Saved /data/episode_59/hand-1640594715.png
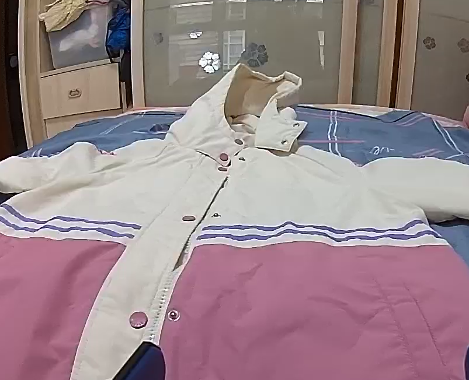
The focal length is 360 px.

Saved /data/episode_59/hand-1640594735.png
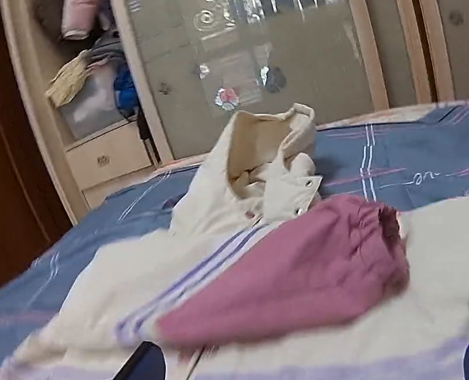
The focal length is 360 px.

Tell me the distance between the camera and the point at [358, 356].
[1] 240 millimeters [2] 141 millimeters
1
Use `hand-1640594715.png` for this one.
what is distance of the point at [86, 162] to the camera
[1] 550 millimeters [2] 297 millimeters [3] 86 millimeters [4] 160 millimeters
1
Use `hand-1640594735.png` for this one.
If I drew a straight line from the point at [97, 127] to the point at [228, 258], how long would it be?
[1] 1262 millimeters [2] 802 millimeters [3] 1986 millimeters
1
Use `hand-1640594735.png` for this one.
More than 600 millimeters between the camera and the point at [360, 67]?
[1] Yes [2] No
1
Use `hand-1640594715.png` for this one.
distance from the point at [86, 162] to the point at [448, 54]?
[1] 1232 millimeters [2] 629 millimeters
1
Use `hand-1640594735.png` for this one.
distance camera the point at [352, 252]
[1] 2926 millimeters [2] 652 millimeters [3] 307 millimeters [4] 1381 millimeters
3
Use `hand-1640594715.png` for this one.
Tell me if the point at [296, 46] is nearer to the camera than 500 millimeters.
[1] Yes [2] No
2
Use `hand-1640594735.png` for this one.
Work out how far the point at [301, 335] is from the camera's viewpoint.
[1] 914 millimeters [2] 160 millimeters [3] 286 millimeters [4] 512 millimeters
3
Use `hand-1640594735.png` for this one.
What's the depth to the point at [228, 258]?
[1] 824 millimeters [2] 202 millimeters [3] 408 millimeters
3
